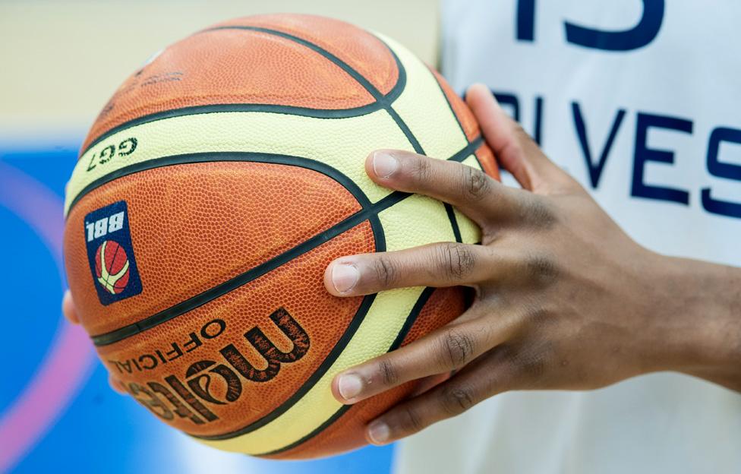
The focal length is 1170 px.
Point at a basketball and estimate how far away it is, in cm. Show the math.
Position in the image: (258, 227)
Endpoints: (188, 434), (331, 20)
Span in pixels = √((331 - 188)² + (434 - 20)²) = 438 px
Real span ≈ 23.9 cm
Depth = focal length · real span / span in pixels = 1170 · 23.9 / 438 = 63.8 cm
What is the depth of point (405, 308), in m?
0.64
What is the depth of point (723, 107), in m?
0.76
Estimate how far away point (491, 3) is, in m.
0.86
